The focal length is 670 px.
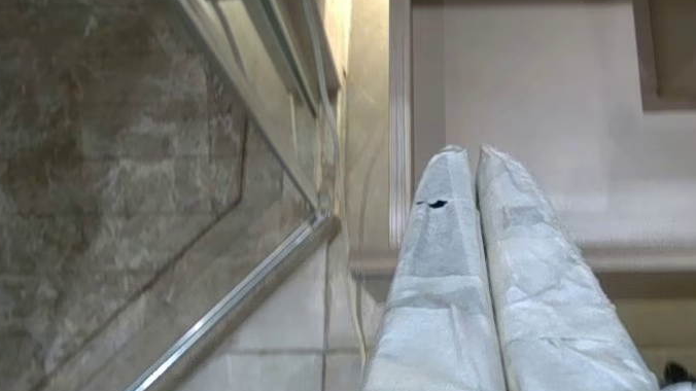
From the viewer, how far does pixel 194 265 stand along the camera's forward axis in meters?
0.87

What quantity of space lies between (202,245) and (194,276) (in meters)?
0.04

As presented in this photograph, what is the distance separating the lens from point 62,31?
98.3 centimetres

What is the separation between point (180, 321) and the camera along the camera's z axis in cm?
84.0

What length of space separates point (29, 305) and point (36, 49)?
0.36 metres

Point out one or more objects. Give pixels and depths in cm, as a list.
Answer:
- drawer (556, 101): 64.6 cm

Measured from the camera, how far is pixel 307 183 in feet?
2.59

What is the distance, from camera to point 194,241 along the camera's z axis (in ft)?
2.89

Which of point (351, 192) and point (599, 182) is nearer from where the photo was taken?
point (599, 182)

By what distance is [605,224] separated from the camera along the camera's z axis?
60.8 centimetres

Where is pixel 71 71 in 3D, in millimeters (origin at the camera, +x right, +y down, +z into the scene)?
(-379, -170, 965)

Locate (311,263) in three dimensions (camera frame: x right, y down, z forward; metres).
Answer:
(-0.047, 0.090, 0.882)

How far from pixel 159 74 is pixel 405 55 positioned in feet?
1.68

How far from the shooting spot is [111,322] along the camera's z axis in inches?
33.80

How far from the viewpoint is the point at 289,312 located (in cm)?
86.5

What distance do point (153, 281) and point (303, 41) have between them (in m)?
0.36

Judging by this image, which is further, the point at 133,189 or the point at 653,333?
the point at 133,189

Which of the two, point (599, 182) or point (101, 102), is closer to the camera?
point (599, 182)
